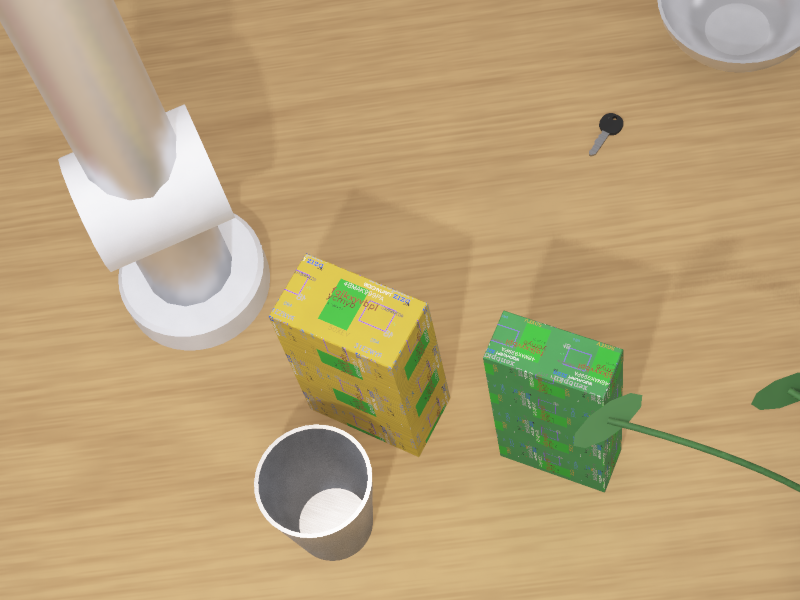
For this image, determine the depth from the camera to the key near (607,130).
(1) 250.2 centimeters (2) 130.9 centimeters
2

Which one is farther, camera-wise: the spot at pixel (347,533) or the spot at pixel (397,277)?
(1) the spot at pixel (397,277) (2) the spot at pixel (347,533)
1

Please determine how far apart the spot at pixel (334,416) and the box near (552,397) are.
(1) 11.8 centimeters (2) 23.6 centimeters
2

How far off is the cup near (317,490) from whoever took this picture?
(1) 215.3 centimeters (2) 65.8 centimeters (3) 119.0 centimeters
3

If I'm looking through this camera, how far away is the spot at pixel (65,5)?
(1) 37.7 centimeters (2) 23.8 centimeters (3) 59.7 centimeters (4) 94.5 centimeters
4

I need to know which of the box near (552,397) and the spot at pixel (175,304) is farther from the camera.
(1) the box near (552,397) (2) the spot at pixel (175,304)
2

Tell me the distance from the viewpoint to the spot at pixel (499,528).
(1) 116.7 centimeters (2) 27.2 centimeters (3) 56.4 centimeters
1

